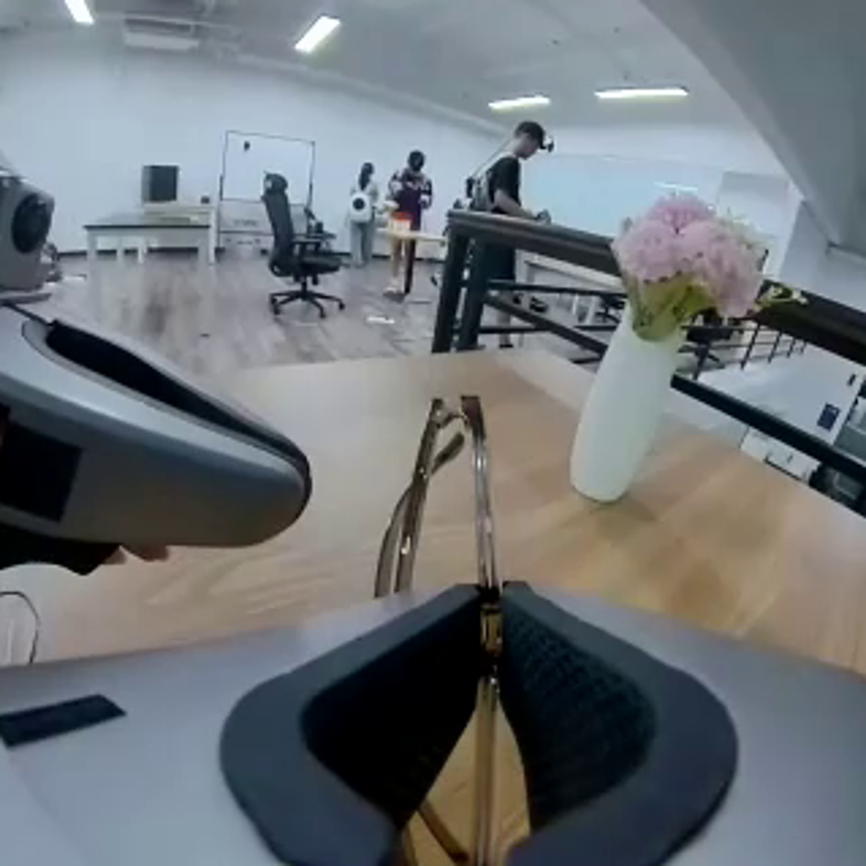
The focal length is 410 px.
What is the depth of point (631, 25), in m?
3.053
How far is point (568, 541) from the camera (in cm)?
34.3
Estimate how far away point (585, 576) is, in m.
0.306
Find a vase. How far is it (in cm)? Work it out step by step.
Position in the image: (628, 403)
Endpoints: (590, 396), (659, 421)
Size in pixels = √((659 − 590)² + (421 − 396)²) = 73 px
Physical size ≈ 6.9 cm
Depth = focal length × physical size ÷ size in pixels = 410 × 6.9 ÷ 73 = 38.8 cm
